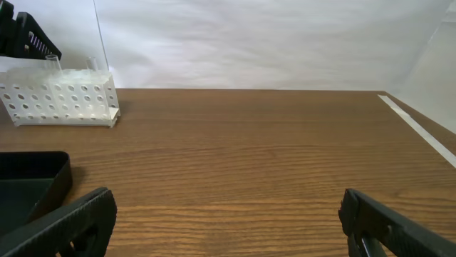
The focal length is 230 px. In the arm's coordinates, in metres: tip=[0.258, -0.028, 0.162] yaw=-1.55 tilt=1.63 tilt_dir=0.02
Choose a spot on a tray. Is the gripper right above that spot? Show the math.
Tray: at (35, 171)
Where the gripper would land: below the picture
Error right in the picture ~ -0.267 m
Error up in the picture ~ 0.157 m
Picture right, in the arm's axes = (cos(yaw), sin(yaw)) = (cos(-1.55), sin(-1.55)) = (0.021, -1.000)
Picture up, in the arm's axes = (-sin(yaw), cos(yaw)) = (1.000, 0.021)
Move = error right * picture right + error up * picture up = -0.267 * (0.021, -1.000) + 0.157 * (1.000, 0.021) = (0.151, 0.270) m
Goal = tip + move = (0.258, -0.028) + (0.151, 0.270) = (0.409, 0.242) m
Length of the move = sqrt(0.151**2 + 0.270**2) = 0.309 m
Lined up (within 0.02 m)? 0.309 >= 0.02, so no
